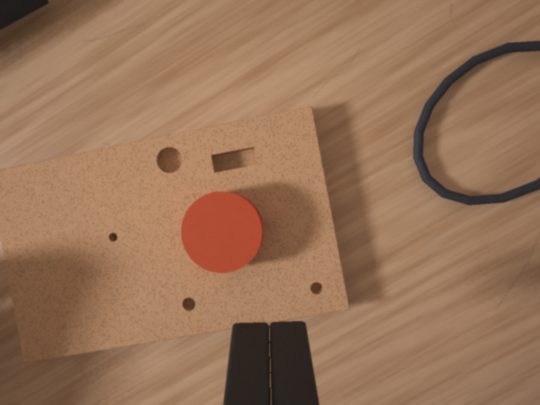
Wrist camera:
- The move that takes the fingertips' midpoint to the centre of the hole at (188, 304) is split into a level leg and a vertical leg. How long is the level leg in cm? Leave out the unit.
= 4.1
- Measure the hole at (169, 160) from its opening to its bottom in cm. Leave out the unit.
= 0.5
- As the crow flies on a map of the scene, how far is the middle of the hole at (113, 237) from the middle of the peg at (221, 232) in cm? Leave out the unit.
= 5.5
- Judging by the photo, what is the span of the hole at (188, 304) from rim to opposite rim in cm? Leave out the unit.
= 0.6
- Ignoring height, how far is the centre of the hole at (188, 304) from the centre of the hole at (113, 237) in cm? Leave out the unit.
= 4.8
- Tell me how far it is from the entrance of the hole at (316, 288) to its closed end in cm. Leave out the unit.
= 0.4
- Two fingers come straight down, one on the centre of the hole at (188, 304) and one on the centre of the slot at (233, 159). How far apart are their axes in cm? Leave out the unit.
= 7.1
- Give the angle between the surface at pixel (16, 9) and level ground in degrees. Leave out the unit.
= 90
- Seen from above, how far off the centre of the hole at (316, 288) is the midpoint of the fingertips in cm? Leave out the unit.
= 2.0
